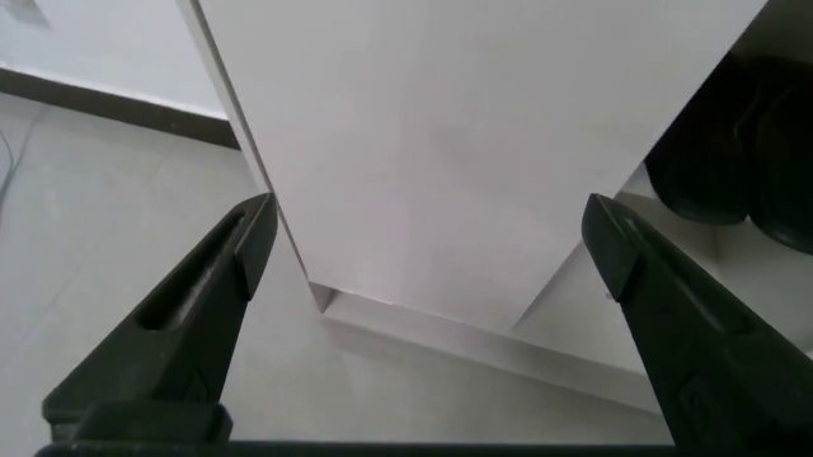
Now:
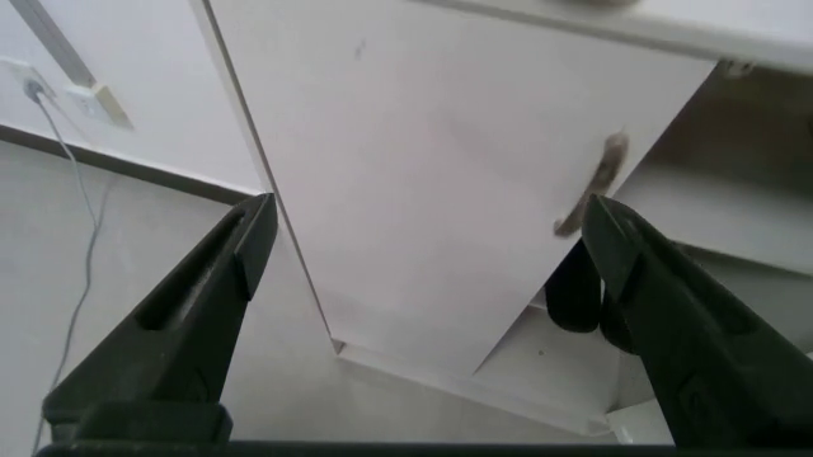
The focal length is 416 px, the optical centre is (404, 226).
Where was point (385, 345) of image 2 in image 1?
[386, 280]
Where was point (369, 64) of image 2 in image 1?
out of view
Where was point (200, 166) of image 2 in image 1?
[142, 79]
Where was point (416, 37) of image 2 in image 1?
out of view
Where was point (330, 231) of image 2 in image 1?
out of view
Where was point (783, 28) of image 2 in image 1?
out of view
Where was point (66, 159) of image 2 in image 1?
out of view
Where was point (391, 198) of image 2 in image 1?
out of view
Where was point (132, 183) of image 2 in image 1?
[66, 116]
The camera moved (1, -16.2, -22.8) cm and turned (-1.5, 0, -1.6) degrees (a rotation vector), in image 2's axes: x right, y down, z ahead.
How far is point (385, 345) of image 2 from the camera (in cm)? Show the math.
In image 1: (386, 280)
Lens distortion: small
Corrected for the turn = (386, 280) rotated by (1.5, 0, 1.6) degrees = (385, 268)
Shift in y = 268 - 345 = -77 px
Pixels from centre = 268 - 226 = 42 px
Depth = (focal length * move down - pixels from centre * move ahead) / shift = (416 * (-16.2) - 42 * (-22.8)) / (-77) = (-6739.2 - (-957.6)) / (-77) = -5781.6 / (-77) = 75.1 cm
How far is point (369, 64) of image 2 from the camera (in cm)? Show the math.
In image 1: out of view, so can't triangulate
Depth: about 25.1 cm
